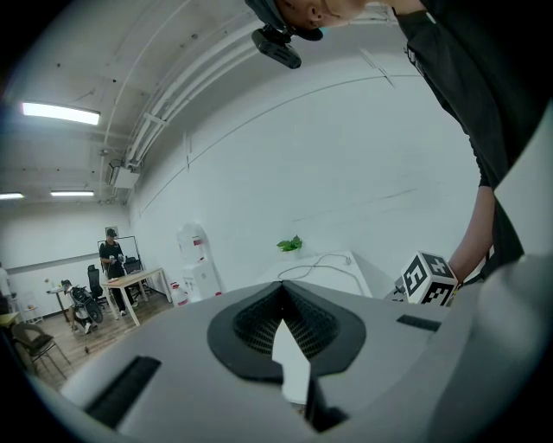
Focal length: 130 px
**For this image, determine the depth of the point at (313, 111).
[1] 0.940 m [2] 1.597 m**
1

**What is the distance between the camera and the point at (316, 214)?
[1] 2.071 m [2] 0.485 m [3] 1.002 m [4] 4.282 m**
3

**How far is the point at (234, 170) to the point at (313, 111)?
[1] 0.579 m [2] 0.940 m**
2

**The point at (214, 140) from the point at (329, 193), distance?
[1] 3.039 m [2] 6.411 m [3] 13.522 m [4] 1.441 m**
4

